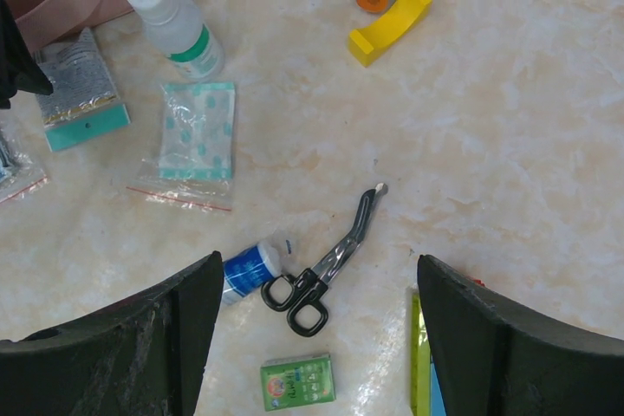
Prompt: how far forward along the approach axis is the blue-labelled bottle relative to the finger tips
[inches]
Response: About 3.0 inches.

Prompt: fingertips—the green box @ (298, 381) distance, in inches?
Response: About 7.7 inches.

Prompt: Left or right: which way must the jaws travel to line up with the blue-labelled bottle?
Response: Left.

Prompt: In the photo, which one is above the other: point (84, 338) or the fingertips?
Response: The fingertips.

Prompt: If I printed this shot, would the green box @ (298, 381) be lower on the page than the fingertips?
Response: Yes.

